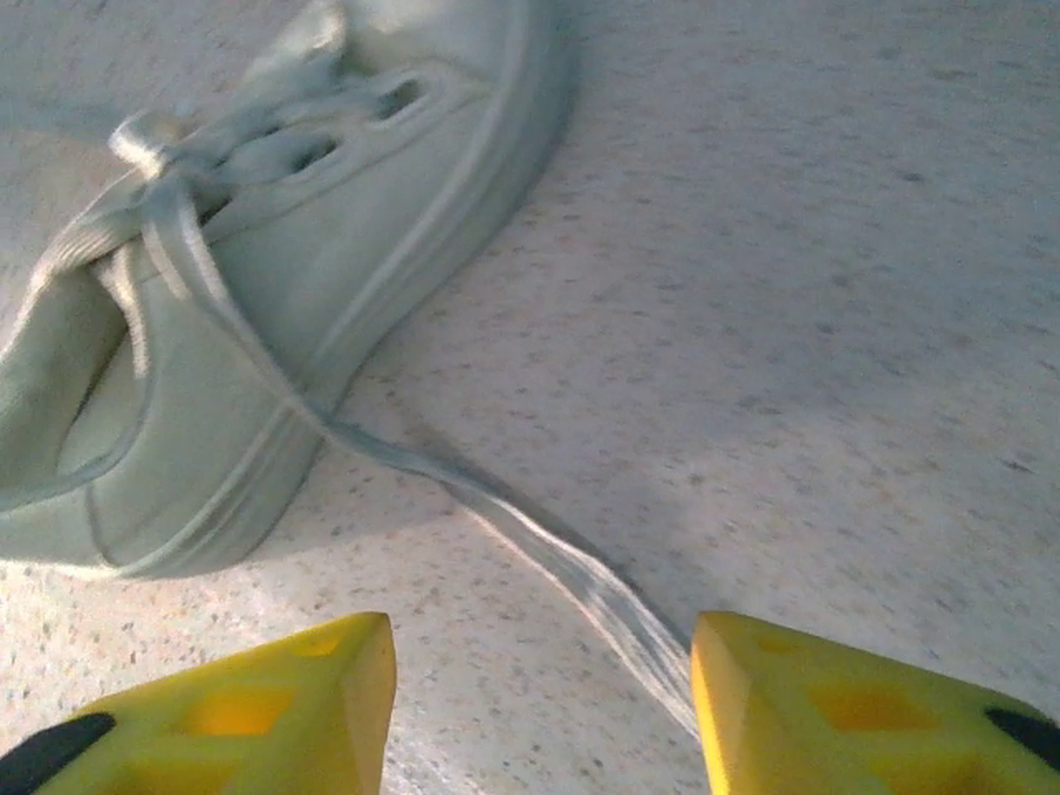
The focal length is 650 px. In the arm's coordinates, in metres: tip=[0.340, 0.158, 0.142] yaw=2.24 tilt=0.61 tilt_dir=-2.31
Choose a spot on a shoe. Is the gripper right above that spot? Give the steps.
Shoe: pixel (204, 313)
Where the gripper would land: (583, 558)
Gap right in the picture: about -0.096 m
Gap up in the picture: about 0.069 m
Picture right, in the arm's axes = (cos(yaw), sin(yaw)) = (cos(2.24), sin(2.24)) = (-0.620, 0.784)
Picture up, in the arm's axes = (-sin(yaw), cos(yaw)) = (-0.784, -0.620)
Move = gap right * picture right + gap up * picture up = -0.096 * (-0.620, 0.784) + 0.069 * (-0.784, -0.620) = (0.005, -0.118) m
Goal = tip + move = (0.340, 0.158) + (0.005, -0.118) = (0.345, 0.040) m
Length of the move = sqrt(0.005^2 + (-0.118)^2) = 0.118 m
Lined up (within 0.02 m)? 0.118 >= 0.02, so no
